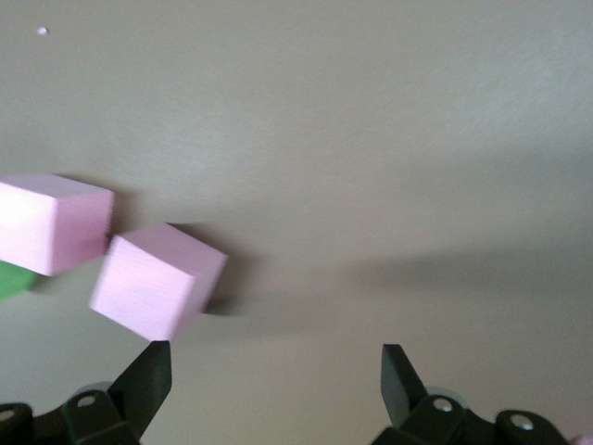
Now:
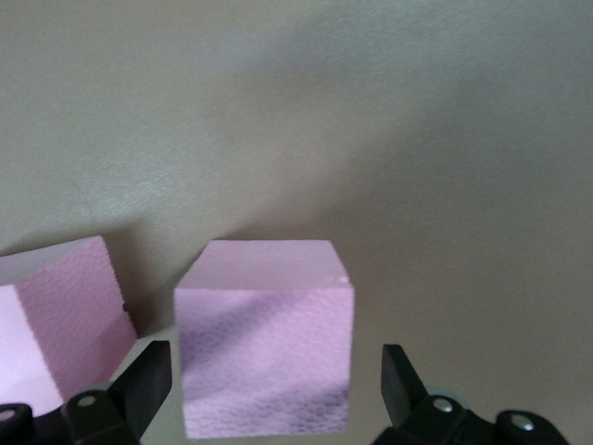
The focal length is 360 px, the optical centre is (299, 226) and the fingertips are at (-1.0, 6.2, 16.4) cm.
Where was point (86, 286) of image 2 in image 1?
[91, 214]
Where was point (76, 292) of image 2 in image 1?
[84, 215]
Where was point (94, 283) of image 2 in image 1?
[96, 214]
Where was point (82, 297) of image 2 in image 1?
[85, 219]
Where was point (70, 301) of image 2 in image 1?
[79, 219]
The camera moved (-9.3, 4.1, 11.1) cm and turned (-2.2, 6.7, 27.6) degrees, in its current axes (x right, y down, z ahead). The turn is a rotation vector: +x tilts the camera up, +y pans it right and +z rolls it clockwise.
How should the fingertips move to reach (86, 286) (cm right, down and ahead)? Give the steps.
In image 1: (91, 214)
Lens distortion: small
With the camera's turn undone = (91, 214) rotated by (2.2, -6.7, -27.6) degrees = (50, 315)
Parallax in x = 50 - 86 = -36 px
Pixels from centre = 50 - 299 = -249 px
Depth = (focal length · move right - pixels from centre · move ahead) / parallax = (360 · (-9.3) - (-249) · 11.1) / (-36) = (-3348 - (-2763.9)) / (-36) = -584.1 / (-36) = 16.2 cm
Right of the camera = (x - centre x) · depth / focal length = (86 - 299) · 16.2 / 360 = -9.6 cm
Down from the camera = (y - centre y) · depth / focal length = (286 - 226) · 16.2 / 360 = 2.7 cm
From the fingertips = (right, down, depth) - fingertips = (-9.6, 2.7, 16.2) - (-1.0, 6.2, 16.4) = (-8.6, -3.5, -0.2) cm
Is that point where the fingertips would close? no
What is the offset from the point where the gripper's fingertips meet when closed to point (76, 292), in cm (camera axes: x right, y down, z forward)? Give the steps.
In image 1: (84, 215)
Lens distortion: small
With the camera's turn undone = (84, 215) rotated by (2.2, -6.7, -27.6) degrees = (43, 319)
Parallax in x = 43 - 76 = -33 px
Pixels from centre = 43 - 299 = -256 px
Depth = (focal length · move right - pixels from centre · move ahead) / parallax = (360 · (-9.3) - (-256) · 11.1) / (-33) = (-3348 - (-2841.6)) / (-33) = -506.4 / (-33) = 15.3 cm
Right of the camera = (x - centre x) · depth / focal length = (76 - 299) · 15.3 / 360 = -9.5 cm
Down from the camera = (y - centre y) · depth / focal length = (292 - 226) · 15.3 / 360 = 2.8 cm
From the fingertips = (right, down, depth) - fingertips = (-9.5, 2.8, 15.3) - (-1.0, 6.2, 16.4) = (-8.5, -3.4, -1.1) cm
Is that point where the fingertips would close? no
